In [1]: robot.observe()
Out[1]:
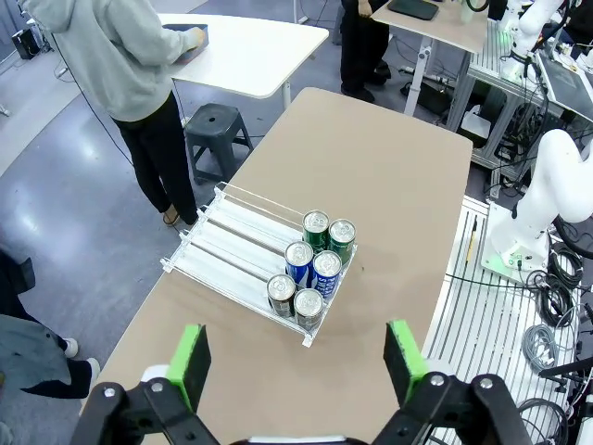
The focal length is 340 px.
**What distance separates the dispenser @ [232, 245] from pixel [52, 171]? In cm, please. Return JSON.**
{"estimate_cm": 233.3}

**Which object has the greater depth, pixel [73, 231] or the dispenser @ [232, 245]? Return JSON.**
{"estimate": "pixel [73, 231]"}

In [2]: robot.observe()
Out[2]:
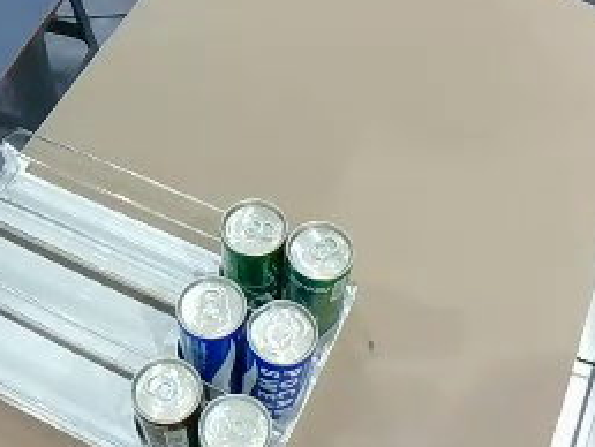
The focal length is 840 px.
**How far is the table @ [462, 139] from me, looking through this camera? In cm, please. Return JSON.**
{"estimate_cm": 88.5}

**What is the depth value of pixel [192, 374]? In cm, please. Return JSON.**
{"estimate_cm": 58.9}

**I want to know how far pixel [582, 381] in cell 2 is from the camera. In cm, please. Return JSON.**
{"estimate_cm": 89.2}

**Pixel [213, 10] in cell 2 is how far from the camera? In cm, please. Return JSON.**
{"estimate_cm": 96.3}

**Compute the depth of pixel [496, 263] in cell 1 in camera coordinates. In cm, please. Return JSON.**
{"estimate_cm": 86.1}

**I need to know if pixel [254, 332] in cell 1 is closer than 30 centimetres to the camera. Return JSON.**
{"estimate": false}

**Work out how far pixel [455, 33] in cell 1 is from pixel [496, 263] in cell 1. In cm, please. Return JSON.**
{"estimate_cm": 127.5}

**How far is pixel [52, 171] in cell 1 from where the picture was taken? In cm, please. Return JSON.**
{"estimate_cm": 214.9}

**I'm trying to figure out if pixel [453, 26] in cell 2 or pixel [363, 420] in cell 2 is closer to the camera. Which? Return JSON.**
{"estimate": "pixel [363, 420] in cell 2"}

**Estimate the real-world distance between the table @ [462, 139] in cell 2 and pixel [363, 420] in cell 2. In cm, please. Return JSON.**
{"estimate_cm": 33.7}

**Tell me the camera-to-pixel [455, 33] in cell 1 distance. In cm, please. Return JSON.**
{"estimate_cm": 142.0}

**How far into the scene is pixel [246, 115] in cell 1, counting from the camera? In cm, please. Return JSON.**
{"estimate_cm": 238.6}

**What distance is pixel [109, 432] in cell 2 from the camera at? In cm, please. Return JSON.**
{"estimate_cm": 67.7}

